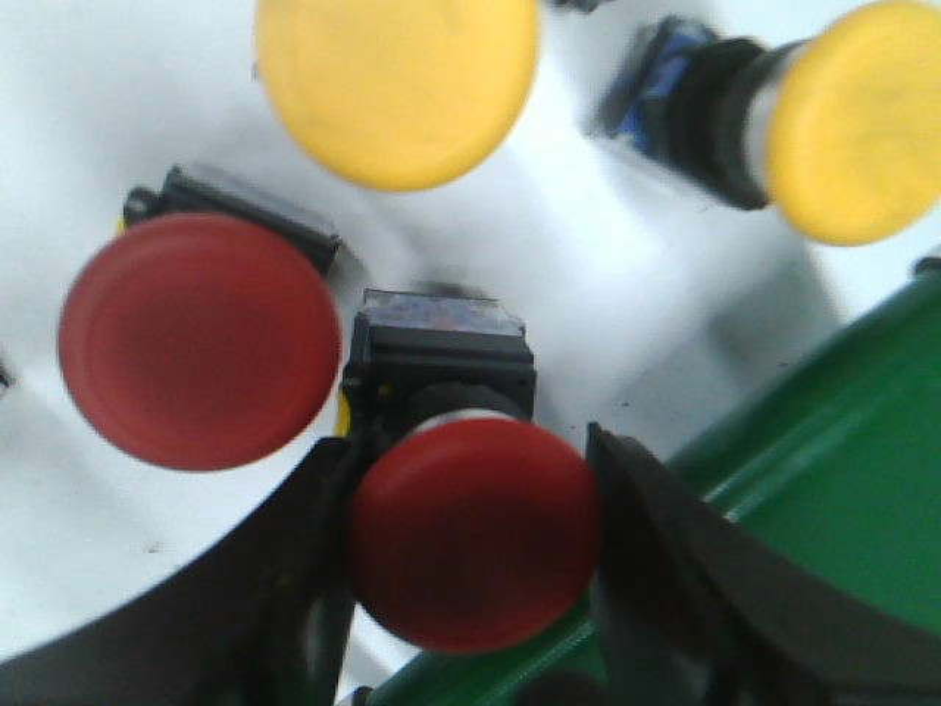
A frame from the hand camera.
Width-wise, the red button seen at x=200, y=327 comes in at 3.7 centimeters.
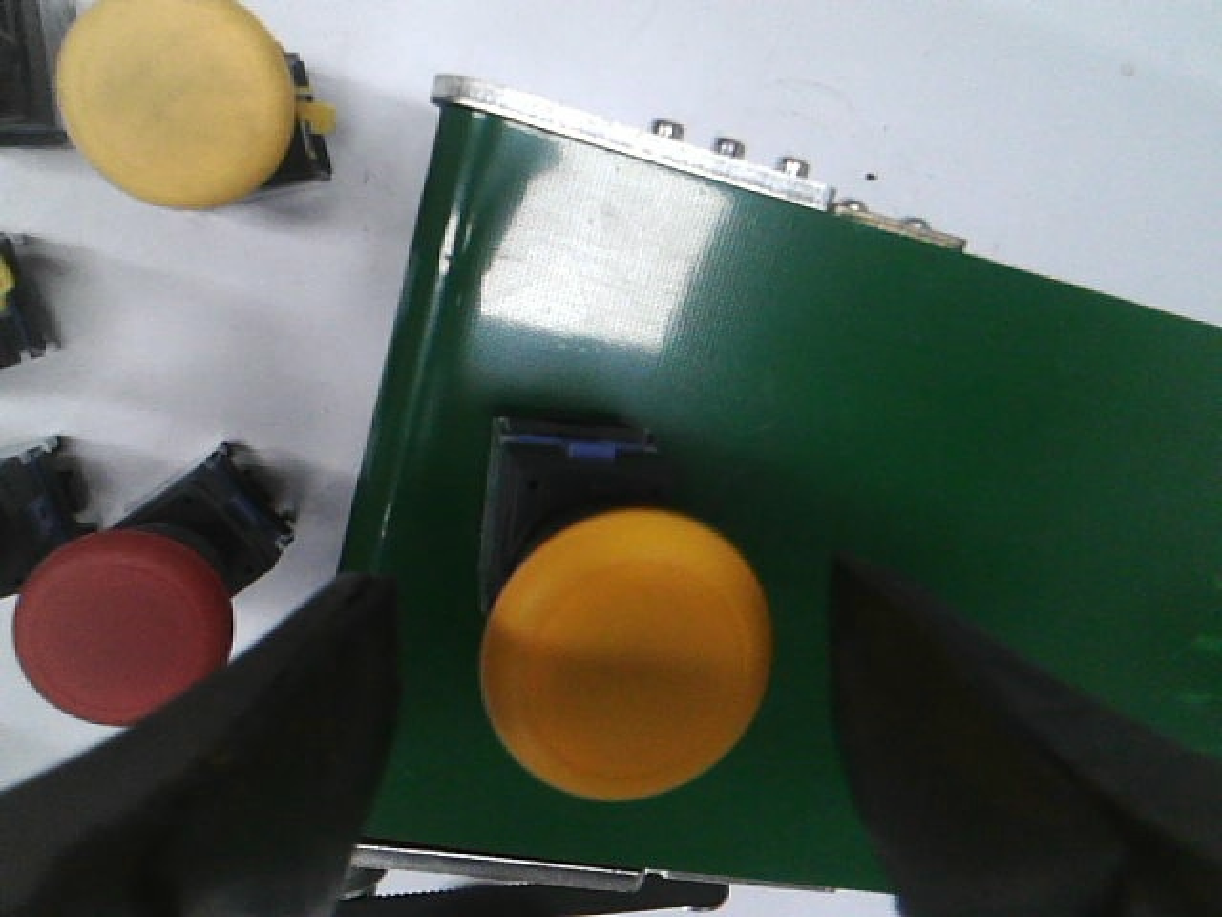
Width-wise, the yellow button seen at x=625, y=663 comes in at 3.9 centimeters.
